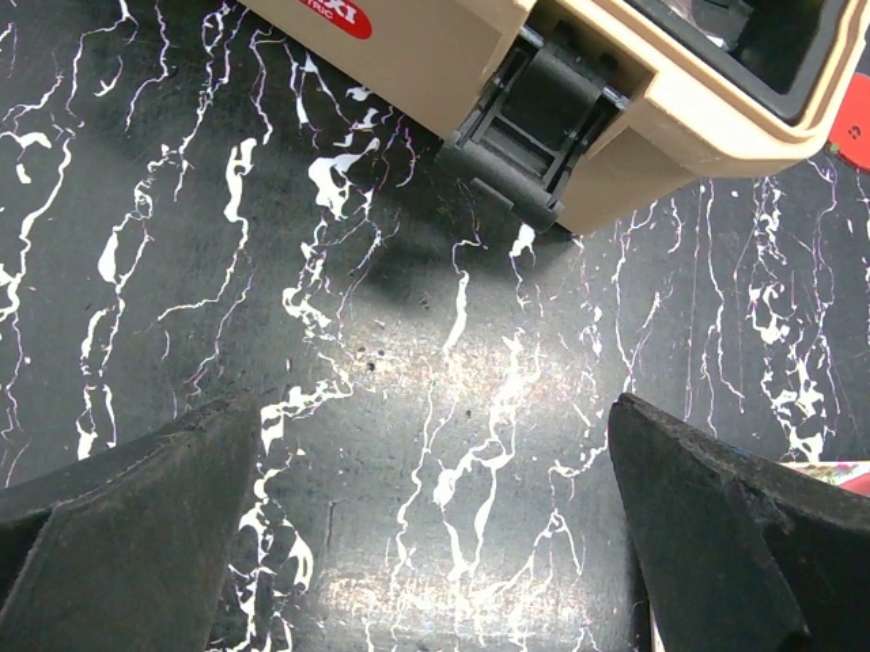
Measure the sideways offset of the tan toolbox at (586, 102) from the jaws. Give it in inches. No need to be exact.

2 inches right.

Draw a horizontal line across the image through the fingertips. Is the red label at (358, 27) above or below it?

Above.

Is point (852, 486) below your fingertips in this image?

Yes.

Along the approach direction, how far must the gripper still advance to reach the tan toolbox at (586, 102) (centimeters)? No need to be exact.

About 13 centimeters.

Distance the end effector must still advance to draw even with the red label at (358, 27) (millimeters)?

About 234 millimeters.

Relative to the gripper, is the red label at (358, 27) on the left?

Yes.

